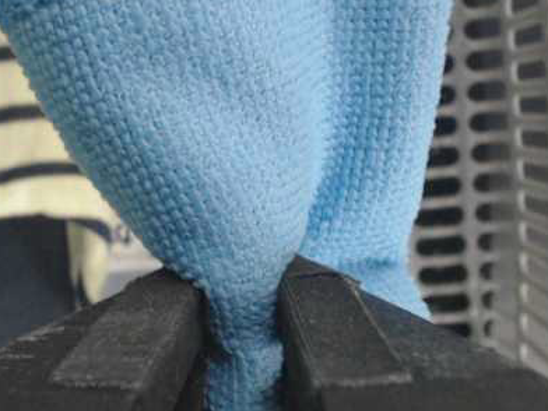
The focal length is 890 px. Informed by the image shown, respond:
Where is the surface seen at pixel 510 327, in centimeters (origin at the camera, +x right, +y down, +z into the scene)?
(10.8, 5.6, 40.7)

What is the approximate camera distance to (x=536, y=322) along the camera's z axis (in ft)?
1.267

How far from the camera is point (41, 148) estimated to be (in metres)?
0.322

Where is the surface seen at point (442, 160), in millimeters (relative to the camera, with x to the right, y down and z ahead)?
(76, -20, 401)

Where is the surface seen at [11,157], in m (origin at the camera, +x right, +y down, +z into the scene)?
(-0.095, -0.017, 0.320)

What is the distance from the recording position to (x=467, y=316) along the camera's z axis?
1.361ft

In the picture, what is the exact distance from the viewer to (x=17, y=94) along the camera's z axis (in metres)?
0.318

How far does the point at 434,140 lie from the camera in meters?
0.392

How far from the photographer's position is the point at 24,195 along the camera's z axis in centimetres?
32.4

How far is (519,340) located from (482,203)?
0.064 meters

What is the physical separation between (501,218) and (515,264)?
0.023 meters

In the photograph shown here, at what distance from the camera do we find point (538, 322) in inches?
14.85

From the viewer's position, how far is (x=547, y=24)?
33.1 centimetres

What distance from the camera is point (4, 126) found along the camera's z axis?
318 mm

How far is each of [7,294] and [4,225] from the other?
0.101 feet
